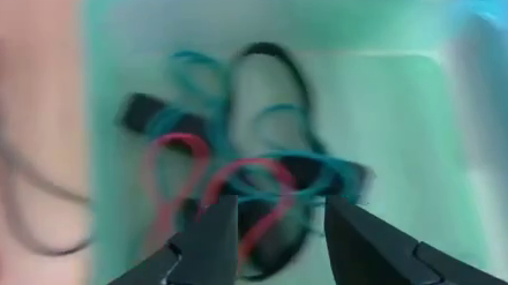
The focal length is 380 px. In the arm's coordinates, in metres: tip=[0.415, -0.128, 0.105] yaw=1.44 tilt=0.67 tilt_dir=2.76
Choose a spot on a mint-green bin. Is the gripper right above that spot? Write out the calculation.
Mint-green bin: at (487, 177)
Going straight down, the gripper lands at: (234, 238)
Gap right in the picture ≈ 0.184 m
Gap up in the picture ≈ 0.045 m
Picture right, in the arm's axes = (cos(yaw), sin(yaw)) = (cos(1.44), sin(1.44)) = (0.130, 0.991)
Picture up, in the arm's axes = (-sin(yaw), cos(yaw)) = (-0.991, 0.130)
Move = gap right × picture right + gap up × picture up = 0.184 × (0.130, 0.991) + 0.045 × (-0.991, 0.130) = (-0.021, 0.188) m
Target = tip + move = (0.415, -0.128) + (-0.021, 0.188) = (0.394, 0.060) m
Distance to move = √((-0.021)² + 0.188²) = 0.189 m
Lined up (within 0.02 m)? 0.189 ≥ 0.02, so no
